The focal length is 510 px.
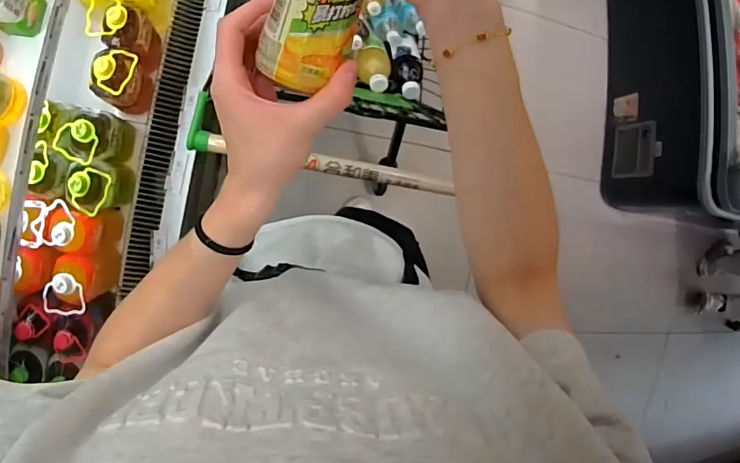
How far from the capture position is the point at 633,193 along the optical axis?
1799mm

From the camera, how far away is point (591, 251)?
198.5 centimetres

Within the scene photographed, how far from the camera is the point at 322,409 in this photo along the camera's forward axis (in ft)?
0.988

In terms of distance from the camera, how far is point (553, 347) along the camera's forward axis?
357 mm

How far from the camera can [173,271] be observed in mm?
387

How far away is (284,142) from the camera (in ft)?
1.119

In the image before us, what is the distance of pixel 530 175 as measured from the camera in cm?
38.7

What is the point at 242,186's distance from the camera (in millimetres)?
362

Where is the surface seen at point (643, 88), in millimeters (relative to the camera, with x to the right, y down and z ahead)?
(1216, -538, 1885)

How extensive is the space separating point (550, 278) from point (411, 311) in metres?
0.127

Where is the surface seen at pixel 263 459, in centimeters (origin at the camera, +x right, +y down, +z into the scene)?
(-4.9, 12.3, 24.7)

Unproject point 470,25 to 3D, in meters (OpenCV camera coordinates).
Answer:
(0.074, -0.135, 0.319)

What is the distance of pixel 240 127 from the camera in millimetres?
344
